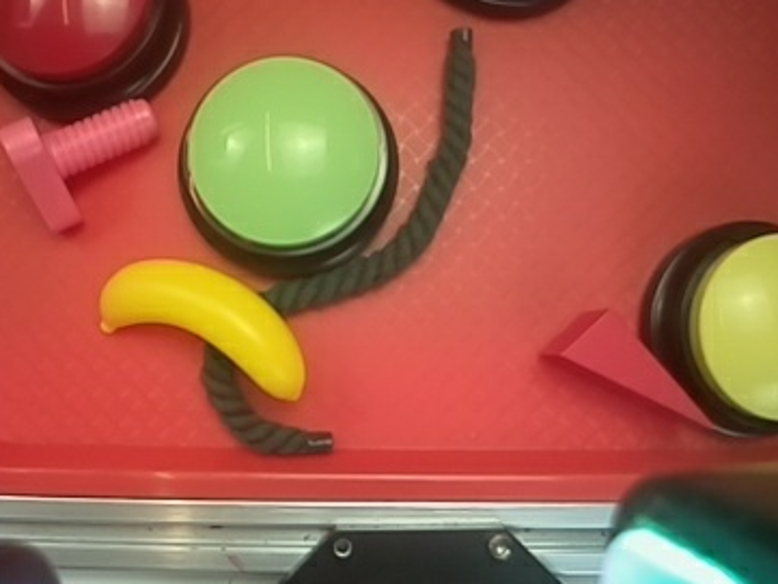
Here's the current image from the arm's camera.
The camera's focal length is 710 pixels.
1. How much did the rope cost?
Can't tell from the photo
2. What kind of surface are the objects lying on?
A red textured surface
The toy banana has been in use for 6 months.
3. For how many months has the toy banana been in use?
6 months
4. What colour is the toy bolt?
Pink
